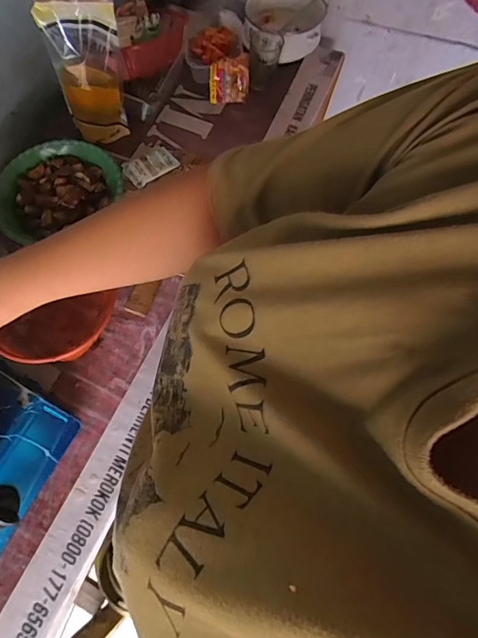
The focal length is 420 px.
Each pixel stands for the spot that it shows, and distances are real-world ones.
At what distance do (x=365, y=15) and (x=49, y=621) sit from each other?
1195 mm

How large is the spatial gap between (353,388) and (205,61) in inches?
36.76

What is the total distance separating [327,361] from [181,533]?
0.100 meters

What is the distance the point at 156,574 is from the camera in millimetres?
189

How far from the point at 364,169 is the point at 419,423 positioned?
0.137 meters

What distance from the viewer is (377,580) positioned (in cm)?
15.2

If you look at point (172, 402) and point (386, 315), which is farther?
point (172, 402)

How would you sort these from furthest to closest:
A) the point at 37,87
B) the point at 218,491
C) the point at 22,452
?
1. the point at 37,87
2. the point at 22,452
3. the point at 218,491

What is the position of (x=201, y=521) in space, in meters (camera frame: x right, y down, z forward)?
(-0.020, 0.086, 0.191)

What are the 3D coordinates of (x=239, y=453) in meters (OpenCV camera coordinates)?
(-0.004, 0.065, 0.217)

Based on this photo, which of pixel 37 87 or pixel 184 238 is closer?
pixel 184 238

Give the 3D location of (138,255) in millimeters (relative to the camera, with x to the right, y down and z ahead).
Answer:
(-93, -58, 358)

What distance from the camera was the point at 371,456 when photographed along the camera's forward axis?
0.181 meters

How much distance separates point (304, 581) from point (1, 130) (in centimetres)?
90.8

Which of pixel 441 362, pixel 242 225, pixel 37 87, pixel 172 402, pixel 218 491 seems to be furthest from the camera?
pixel 37 87

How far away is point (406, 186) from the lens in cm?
19.9

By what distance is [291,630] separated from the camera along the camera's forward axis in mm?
152

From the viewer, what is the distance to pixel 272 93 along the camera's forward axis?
2.917ft

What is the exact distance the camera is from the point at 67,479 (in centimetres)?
58.4

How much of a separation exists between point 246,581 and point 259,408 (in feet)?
0.229

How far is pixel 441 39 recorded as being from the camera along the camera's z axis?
916 mm

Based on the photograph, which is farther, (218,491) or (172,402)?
(172,402)

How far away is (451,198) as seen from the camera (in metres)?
0.178
